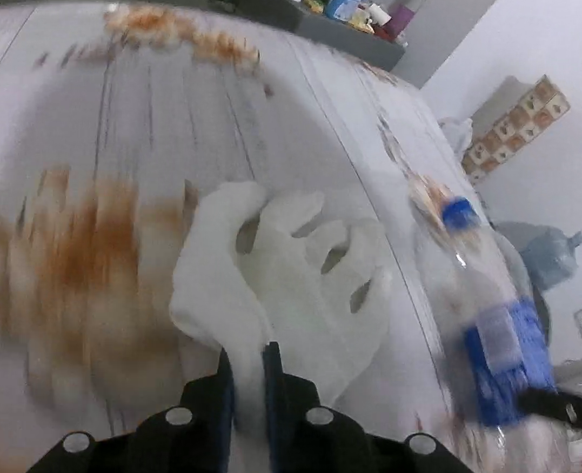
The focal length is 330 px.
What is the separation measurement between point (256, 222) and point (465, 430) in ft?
0.651

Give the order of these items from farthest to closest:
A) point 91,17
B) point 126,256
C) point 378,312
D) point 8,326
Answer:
1. point 91,17
2. point 378,312
3. point 126,256
4. point 8,326

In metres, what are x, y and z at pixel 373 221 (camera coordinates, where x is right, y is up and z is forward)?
(0.058, 0.011, 0.231)

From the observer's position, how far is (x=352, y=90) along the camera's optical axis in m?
0.355

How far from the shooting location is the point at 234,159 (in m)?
0.208

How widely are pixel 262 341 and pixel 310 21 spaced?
3.204 feet

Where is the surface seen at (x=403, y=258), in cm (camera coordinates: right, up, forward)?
(8.3, -1.5, 23.5)

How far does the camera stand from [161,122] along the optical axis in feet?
0.647

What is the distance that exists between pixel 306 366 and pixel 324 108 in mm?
243

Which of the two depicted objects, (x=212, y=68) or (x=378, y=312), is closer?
(x=378, y=312)

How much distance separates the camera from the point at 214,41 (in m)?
0.285

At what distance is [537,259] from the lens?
1.168 meters

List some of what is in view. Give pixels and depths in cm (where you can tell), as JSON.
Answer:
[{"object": "water jug", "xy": [548, 253]}, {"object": "white glove", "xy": [294, 274], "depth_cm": 16.3}, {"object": "flowered tablecloth", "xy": [46, 264], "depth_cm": 12.0}]

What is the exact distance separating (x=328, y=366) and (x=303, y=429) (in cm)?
7.6

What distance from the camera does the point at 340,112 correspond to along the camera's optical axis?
12.33 inches

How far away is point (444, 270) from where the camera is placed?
0.257 m

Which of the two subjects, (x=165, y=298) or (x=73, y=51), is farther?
(x=73, y=51)

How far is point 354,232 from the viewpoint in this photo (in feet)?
0.683
